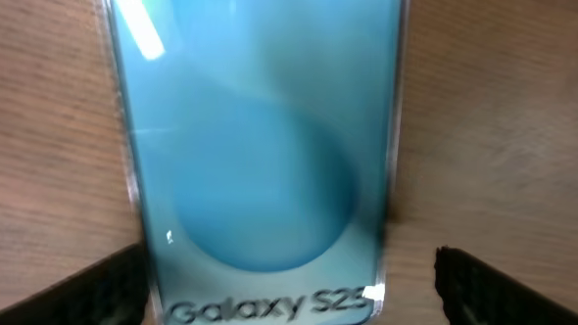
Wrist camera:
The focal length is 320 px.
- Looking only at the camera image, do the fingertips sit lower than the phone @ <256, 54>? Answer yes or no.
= yes
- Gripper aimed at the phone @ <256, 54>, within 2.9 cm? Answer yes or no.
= no
